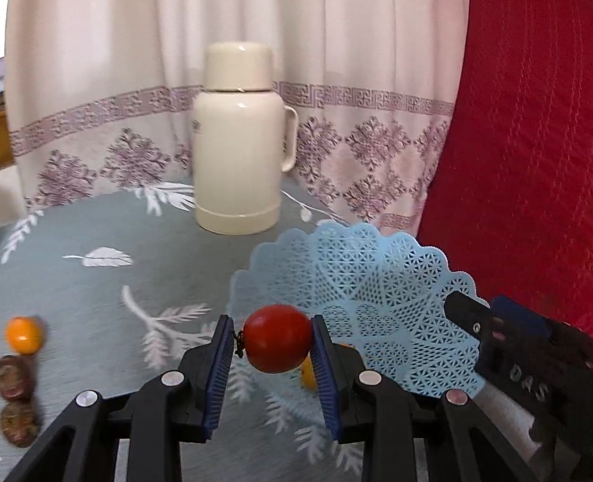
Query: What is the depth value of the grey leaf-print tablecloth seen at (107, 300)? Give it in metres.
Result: 0.245 m
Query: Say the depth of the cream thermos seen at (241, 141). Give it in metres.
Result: 0.324 m
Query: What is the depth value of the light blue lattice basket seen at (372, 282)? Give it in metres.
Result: 0.292 m
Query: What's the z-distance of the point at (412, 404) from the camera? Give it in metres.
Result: 0.066 m
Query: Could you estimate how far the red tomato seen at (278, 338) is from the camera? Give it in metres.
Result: 0.102 m
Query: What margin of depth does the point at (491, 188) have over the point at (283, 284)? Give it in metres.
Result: 0.543 m
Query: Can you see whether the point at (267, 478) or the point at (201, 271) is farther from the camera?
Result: The point at (201, 271)
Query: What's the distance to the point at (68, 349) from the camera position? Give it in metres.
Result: 0.189 m
